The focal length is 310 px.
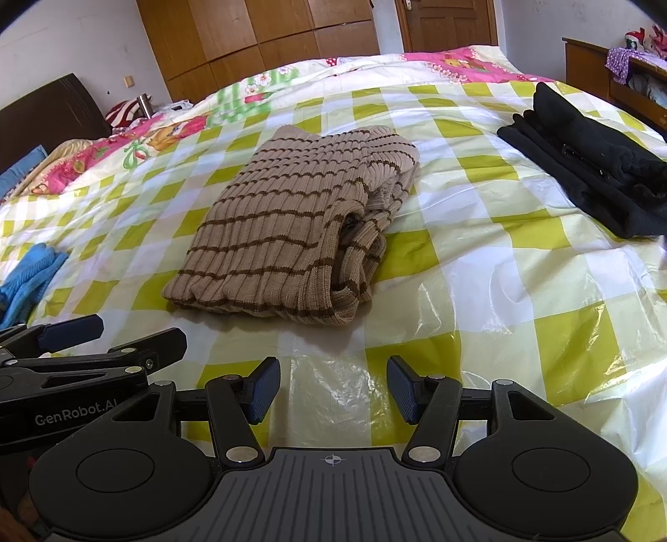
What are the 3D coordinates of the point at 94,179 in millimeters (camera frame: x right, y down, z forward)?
(-660, -292, 624)

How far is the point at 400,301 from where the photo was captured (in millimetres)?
185

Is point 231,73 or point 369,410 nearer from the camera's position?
point 369,410

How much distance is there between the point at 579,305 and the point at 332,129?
0.397m

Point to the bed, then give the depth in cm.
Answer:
[479, 233], 20.6 cm

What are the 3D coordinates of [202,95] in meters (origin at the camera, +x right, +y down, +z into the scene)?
(-1.037, -1.502, 1.941)

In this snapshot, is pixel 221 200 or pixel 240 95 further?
pixel 240 95

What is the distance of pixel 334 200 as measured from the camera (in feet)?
0.676

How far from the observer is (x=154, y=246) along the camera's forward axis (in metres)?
0.323

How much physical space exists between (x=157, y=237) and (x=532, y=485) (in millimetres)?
402

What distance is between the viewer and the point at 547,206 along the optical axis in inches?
8.47

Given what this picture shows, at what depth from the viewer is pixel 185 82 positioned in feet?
6.033

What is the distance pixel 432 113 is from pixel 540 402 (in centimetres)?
43.1

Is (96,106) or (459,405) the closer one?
(459,405)

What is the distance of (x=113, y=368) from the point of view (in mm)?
84

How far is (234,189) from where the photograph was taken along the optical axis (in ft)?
0.909

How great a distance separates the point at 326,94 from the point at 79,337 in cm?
58.4

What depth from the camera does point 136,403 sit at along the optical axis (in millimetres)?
68
